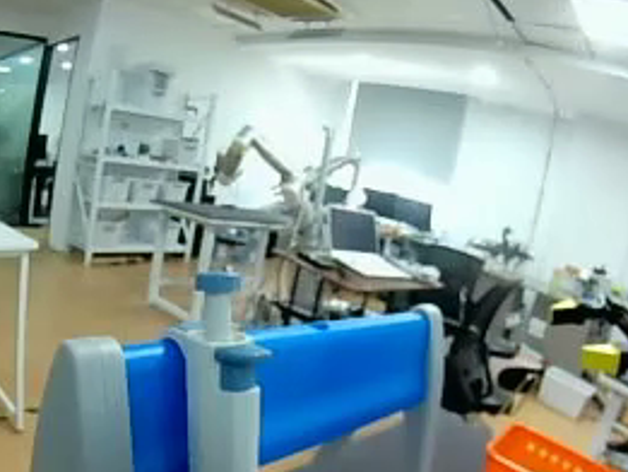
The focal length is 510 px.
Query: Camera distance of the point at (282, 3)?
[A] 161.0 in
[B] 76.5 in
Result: A
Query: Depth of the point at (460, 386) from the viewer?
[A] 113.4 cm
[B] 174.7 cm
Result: B
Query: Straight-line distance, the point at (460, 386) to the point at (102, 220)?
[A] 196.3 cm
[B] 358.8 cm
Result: B
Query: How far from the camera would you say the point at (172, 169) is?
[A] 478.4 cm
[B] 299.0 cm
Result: A
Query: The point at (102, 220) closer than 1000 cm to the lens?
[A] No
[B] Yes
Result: B
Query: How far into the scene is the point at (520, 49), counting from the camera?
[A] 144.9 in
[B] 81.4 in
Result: A
